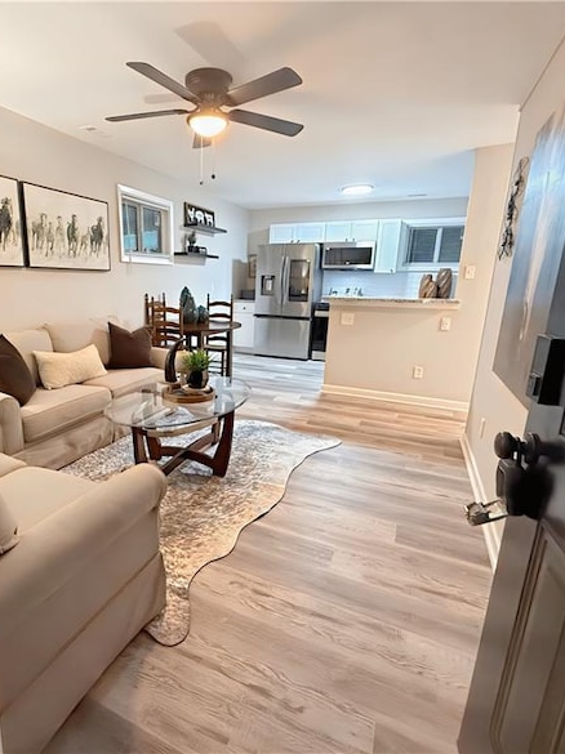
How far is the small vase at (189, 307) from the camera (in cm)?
419.1
